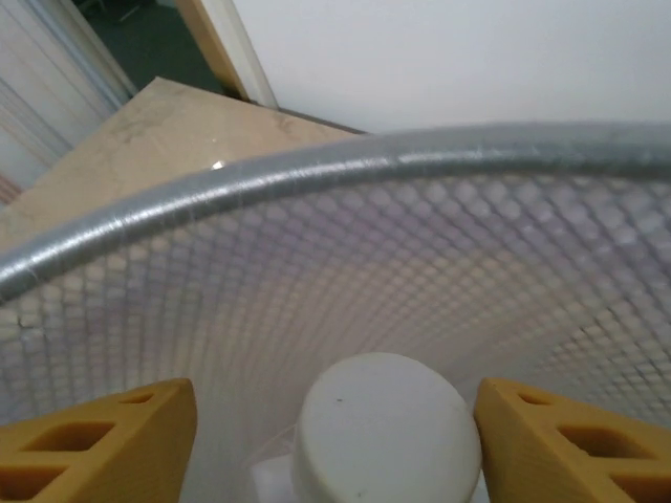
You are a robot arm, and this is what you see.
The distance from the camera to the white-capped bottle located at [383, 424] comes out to 84 millimeters.
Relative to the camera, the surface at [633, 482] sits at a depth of 58 millimeters.
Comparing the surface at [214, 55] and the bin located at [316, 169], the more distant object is the surface at [214, 55].
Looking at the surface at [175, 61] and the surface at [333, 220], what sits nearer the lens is the surface at [333, 220].
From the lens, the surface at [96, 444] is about 64 millimeters away.
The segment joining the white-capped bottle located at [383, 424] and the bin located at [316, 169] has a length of 54 millimeters.
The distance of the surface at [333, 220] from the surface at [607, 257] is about 43 millimeters.
